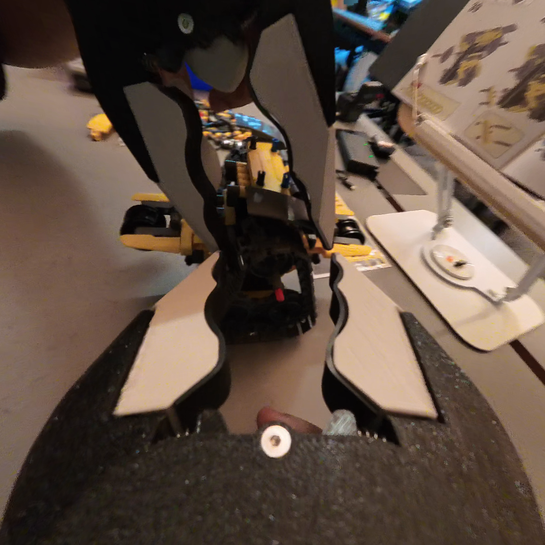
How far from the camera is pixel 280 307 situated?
0.206 metres

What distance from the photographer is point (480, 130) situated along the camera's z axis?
23.1cm

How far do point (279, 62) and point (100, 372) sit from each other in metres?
0.126

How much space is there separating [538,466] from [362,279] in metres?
0.264

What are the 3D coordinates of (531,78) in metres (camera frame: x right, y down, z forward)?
(0.215, -0.160, 0.208)

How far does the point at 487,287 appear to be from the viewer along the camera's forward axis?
13.02 inches

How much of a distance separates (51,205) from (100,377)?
29.6cm

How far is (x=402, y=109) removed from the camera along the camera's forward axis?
12.49 inches

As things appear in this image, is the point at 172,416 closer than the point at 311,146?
Yes

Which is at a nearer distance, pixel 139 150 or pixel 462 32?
pixel 139 150

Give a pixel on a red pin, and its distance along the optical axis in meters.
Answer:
(278, 293), 0.153 meters

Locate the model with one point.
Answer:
(266, 184)

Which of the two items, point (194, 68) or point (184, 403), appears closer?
point (184, 403)

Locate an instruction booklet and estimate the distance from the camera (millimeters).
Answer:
(504, 55), 230 millimeters

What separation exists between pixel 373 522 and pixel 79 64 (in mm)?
632

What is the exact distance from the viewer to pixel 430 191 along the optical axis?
0.499 m

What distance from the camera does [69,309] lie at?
8.44 inches

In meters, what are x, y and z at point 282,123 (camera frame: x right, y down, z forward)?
(0.005, -0.066, 0.115)

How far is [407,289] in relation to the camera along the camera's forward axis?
309 millimetres

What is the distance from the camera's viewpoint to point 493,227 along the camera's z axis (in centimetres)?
166.6
